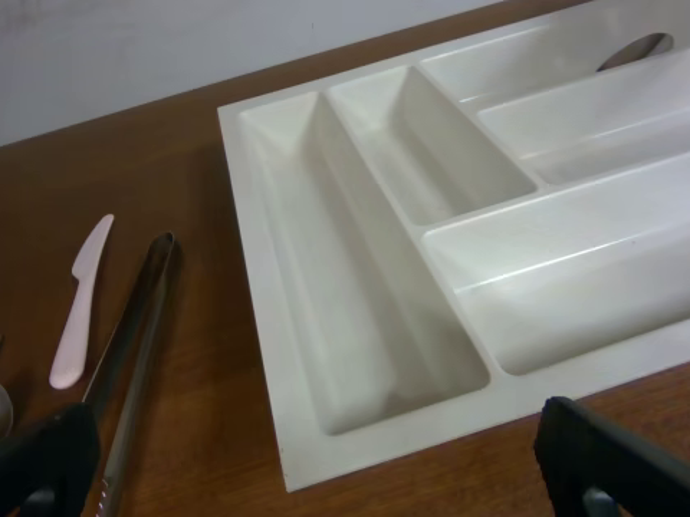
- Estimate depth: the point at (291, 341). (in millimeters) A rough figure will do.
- 211 mm
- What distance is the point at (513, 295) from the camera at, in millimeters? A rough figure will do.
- 276 mm
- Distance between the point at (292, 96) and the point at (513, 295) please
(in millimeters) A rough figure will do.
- 238 mm
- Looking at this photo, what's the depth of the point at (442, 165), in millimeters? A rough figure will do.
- 369 mm
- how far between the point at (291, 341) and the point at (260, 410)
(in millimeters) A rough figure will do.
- 60 mm
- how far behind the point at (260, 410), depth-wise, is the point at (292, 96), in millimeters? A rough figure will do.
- 140 mm
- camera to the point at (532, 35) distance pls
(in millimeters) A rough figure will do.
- 415 mm
